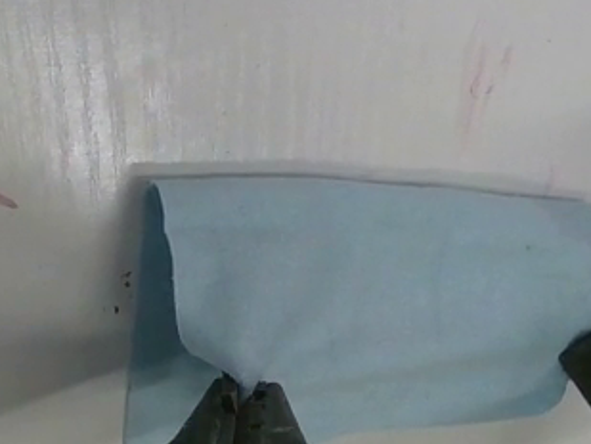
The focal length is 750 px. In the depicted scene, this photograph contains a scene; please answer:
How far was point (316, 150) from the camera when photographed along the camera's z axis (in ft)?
0.523

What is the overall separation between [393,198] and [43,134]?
8.1cm

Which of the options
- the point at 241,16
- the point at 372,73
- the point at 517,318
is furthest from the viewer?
the point at 517,318

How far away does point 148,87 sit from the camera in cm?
13.3

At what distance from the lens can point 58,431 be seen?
151 mm

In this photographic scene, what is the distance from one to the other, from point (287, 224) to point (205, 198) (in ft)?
0.065

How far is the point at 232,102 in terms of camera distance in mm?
144

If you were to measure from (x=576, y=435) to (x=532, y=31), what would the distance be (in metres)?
0.171

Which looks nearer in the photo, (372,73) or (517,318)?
(372,73)

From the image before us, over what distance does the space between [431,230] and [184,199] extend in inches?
2.55

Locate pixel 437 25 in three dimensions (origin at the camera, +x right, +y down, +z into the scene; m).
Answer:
(0.030, -0.041, 0.163)

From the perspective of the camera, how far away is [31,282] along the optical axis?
0.135 metres

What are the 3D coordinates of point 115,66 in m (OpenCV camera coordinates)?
(-0.030, -0.026, 0.129)

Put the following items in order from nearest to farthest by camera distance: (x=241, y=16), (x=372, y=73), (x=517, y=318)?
1. (x=241, y=16)
2. (x=372, y=73)
3. (x=517, y=318)

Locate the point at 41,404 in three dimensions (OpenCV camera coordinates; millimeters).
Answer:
(-51, 37, 146)

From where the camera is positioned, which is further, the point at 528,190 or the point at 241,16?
the point at 528,190

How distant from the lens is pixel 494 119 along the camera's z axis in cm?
18.5

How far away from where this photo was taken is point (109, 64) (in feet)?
0.421

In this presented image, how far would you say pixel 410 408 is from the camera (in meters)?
0.191

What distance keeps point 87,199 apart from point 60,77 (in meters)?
0.022

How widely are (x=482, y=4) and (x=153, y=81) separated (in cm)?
7.7

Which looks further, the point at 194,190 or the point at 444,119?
the point at 444,119

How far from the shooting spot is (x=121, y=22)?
12.6 centimetres
